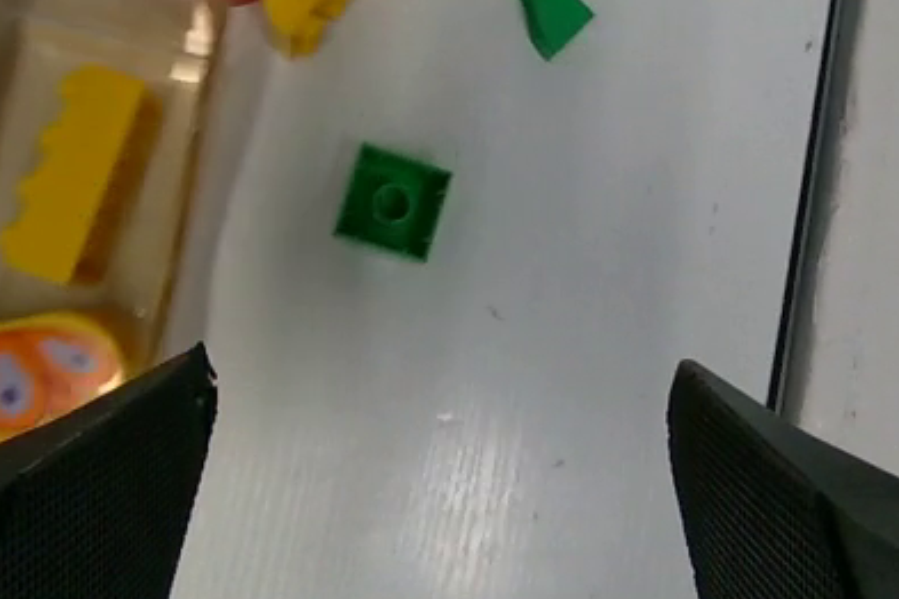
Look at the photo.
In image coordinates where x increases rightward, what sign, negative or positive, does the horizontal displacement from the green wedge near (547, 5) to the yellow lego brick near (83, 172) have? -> negative
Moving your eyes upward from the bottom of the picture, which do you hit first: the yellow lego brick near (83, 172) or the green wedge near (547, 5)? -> the yellow lego brick
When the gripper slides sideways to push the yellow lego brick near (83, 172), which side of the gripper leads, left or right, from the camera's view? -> left
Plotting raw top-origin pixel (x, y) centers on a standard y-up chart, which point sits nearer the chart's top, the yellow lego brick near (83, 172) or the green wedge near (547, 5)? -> the yellow lego brick
